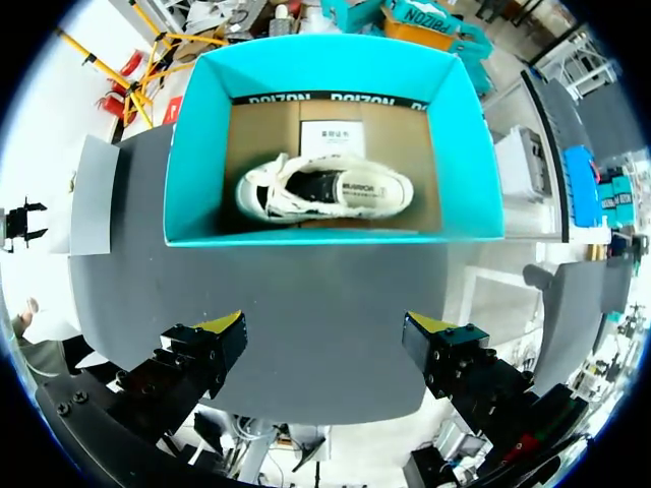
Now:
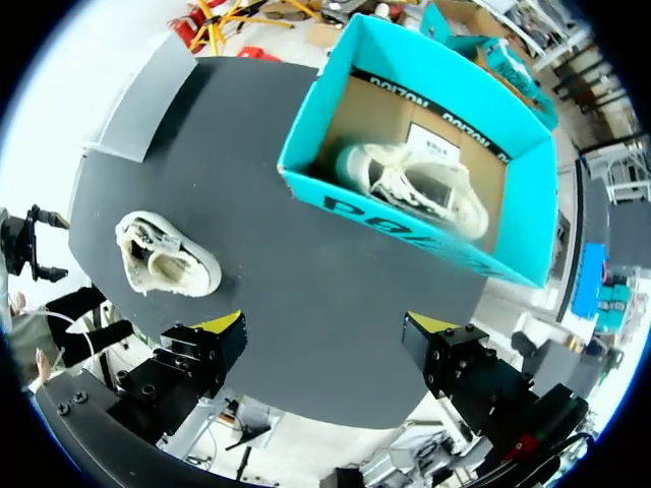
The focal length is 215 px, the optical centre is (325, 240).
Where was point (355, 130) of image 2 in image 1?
[247, 157]
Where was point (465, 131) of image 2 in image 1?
[362, 101]
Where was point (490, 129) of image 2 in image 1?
[387, 86]
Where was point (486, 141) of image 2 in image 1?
[390, 99]
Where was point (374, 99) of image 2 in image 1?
[259, 117]
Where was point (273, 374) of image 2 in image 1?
[269, 394]
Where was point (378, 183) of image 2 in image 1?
[268, 205]
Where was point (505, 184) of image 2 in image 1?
[431, 133]
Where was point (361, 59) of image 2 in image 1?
[231, 88]
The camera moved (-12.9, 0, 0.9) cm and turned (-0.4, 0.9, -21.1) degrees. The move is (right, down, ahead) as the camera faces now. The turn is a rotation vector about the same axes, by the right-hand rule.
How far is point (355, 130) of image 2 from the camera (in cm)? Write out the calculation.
In image 1: (247, 157)
Lens distortion: too large to triangulate
Depth ≈ 33.0 cm
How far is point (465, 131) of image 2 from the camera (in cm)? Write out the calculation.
In image 1: (362, 101)
Lens distortion: too large to triangulate
Depth ≈ 32.5 cm
